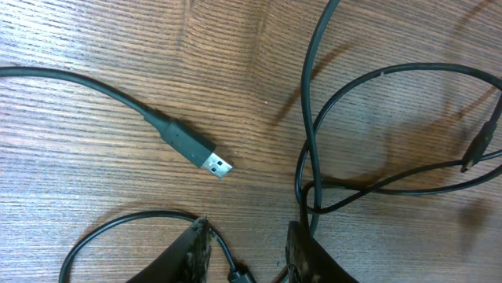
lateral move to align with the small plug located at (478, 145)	Right: 153 millimeters.
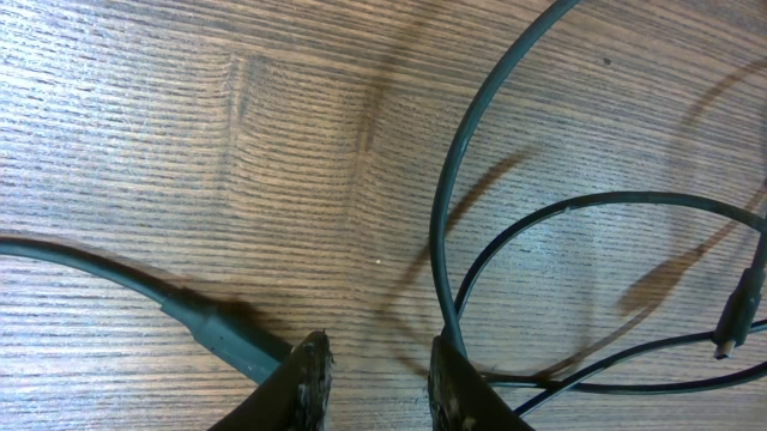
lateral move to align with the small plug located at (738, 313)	Right: 143 millimeters.
